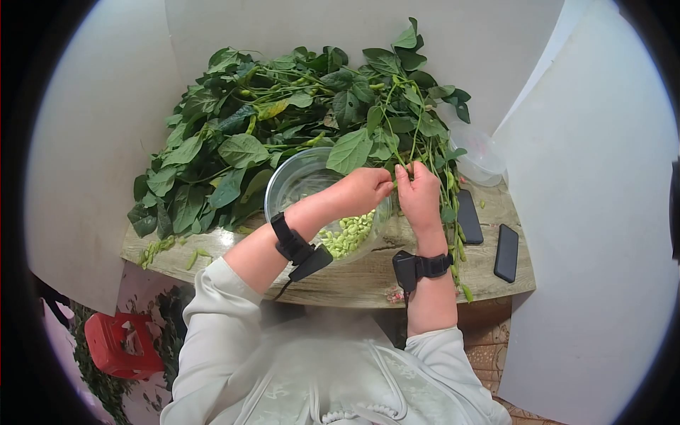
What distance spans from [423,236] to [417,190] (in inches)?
2.90

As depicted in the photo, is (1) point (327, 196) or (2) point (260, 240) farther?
(1) point (327, 196)

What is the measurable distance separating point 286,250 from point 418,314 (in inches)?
10.00

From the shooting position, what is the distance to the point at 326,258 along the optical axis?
0.313 m

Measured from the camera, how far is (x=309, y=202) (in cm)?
28.4

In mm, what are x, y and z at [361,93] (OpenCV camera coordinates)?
(13, -258, 427)

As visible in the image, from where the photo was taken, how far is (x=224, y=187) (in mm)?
380

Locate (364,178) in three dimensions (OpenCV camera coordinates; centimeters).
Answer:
(1.4, -4.7, 30.9)

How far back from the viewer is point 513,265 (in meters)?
0.473

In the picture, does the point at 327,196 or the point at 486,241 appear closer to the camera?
the point at 327,196

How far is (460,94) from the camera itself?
1.953ft

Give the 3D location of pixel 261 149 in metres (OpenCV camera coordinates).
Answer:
(-0.205, -0.136, 0.433)

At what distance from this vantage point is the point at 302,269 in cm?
31.2

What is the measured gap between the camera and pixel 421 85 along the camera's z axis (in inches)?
22.25

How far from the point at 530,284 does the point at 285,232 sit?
67.5 cm

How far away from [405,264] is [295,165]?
0.969ft

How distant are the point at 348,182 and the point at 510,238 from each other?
1.735 feet

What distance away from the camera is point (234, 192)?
0.363 metres

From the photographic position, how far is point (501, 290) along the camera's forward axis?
446 mm

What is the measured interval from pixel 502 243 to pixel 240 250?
2.037ft
